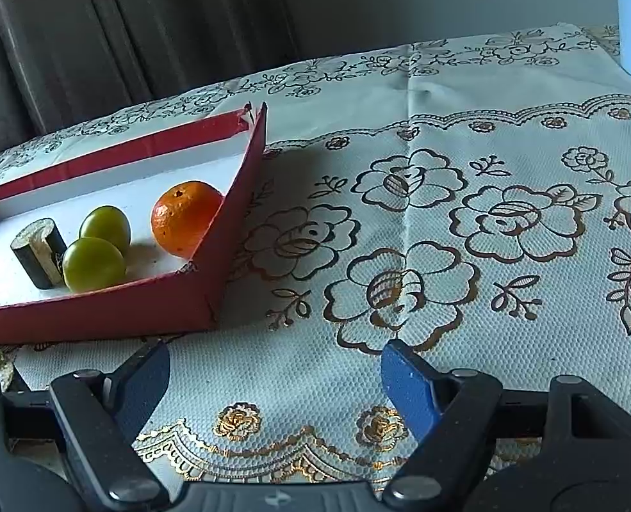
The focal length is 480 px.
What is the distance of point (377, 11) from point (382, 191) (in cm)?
97.6

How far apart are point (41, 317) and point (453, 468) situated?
218 millimetres

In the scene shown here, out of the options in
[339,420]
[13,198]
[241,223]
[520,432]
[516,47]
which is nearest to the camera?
[520,432]

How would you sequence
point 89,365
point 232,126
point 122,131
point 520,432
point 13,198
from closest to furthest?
point 520,432 → point 89,365 → point 232,126 → point 13,198 → point 122,131

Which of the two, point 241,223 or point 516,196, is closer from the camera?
point 516,196

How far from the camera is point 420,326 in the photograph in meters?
0.184

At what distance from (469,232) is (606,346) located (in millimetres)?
90

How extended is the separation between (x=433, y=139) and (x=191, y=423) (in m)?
0.232

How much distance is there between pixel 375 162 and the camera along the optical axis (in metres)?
0.302

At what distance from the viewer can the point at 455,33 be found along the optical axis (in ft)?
3.251

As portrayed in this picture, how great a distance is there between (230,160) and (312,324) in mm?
192

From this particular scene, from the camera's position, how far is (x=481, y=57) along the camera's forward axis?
431 mm

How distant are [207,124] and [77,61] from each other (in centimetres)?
63.9

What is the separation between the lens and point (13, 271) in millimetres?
307

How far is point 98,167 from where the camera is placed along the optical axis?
0.371 m

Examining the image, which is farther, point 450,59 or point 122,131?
point 122,131

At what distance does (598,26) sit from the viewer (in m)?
0.437

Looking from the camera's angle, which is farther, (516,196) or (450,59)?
(450,59)

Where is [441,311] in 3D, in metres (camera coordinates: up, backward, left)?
(-0.022, -0.187, -0.050)

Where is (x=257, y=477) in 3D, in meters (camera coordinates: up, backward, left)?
(-0.074, -0.147, 0.018)

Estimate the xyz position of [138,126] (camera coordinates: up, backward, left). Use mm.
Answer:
(153, -526, 207)

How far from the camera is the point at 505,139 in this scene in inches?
11.32

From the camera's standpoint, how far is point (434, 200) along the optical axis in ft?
0.821
